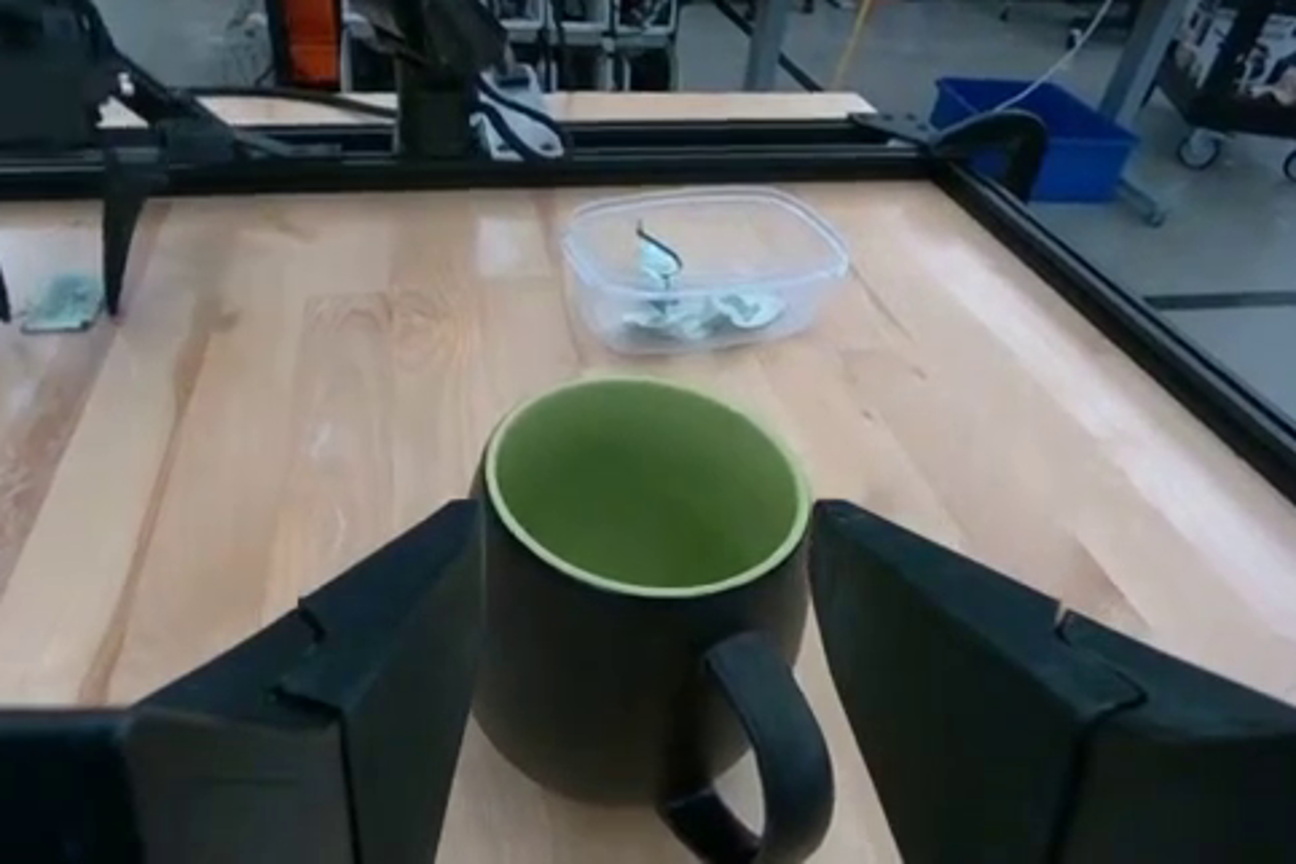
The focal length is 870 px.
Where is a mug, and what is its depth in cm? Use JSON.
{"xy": [642, 492], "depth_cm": 26.7}
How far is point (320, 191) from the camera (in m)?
0.578
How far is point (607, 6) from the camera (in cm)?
217.3
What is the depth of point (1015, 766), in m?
0.065
